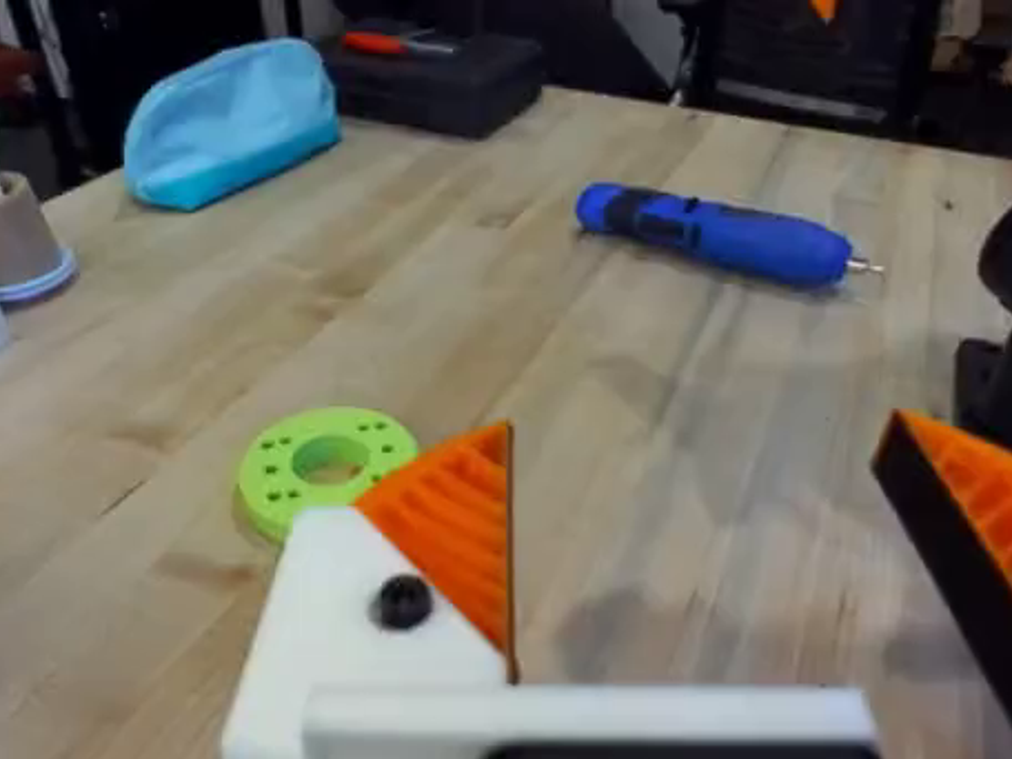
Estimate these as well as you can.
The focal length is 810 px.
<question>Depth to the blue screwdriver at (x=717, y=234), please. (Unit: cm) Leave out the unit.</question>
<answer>58.0</answer>
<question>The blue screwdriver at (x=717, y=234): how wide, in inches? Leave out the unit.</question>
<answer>1.8</answer>
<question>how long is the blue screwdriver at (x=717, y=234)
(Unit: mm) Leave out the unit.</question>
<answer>228</answer>
